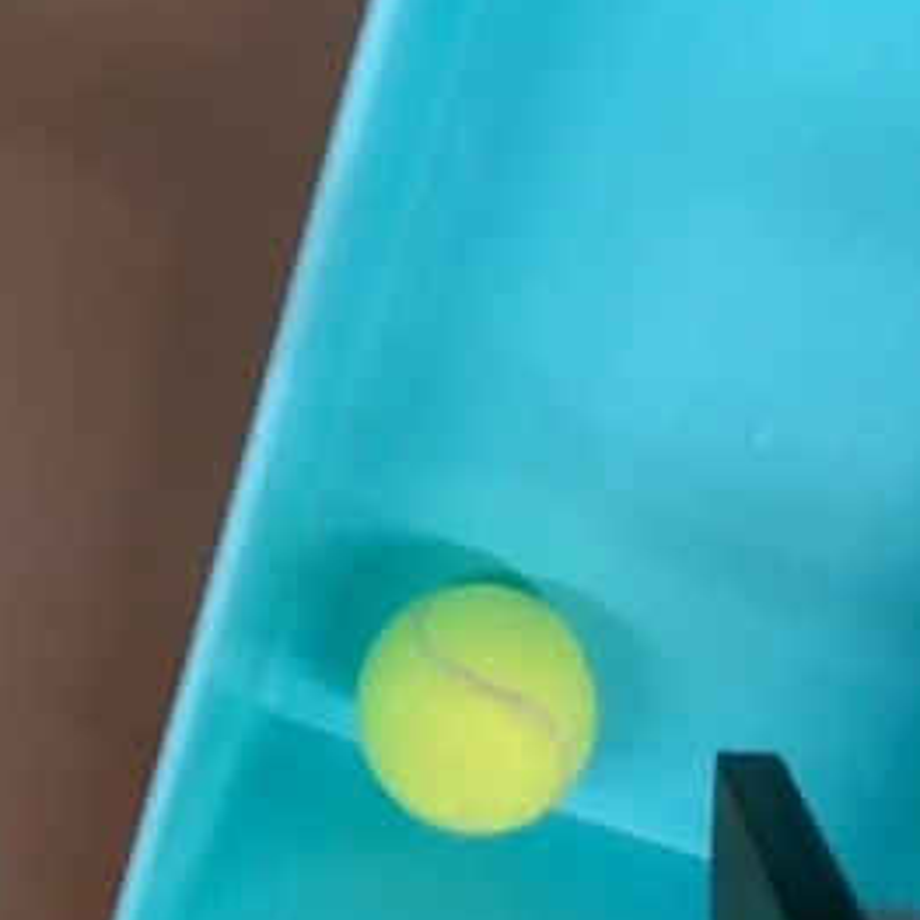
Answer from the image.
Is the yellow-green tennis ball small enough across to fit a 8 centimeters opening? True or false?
true
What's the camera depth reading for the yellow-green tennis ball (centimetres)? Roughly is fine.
I'd estimate 33 centimeters.
